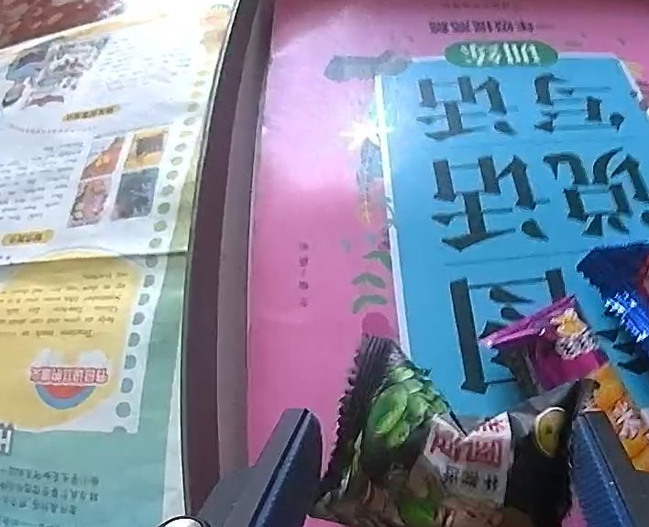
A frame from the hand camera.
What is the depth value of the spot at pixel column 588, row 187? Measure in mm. 185 mm
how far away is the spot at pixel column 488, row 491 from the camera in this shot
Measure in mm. 99 mm
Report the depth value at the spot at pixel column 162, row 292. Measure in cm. 20.0 cm
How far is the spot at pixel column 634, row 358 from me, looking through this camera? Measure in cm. 14.9 cm
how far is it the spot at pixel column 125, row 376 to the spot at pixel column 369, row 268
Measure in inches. 3.6 in
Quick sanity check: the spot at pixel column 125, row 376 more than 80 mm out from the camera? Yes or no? yes
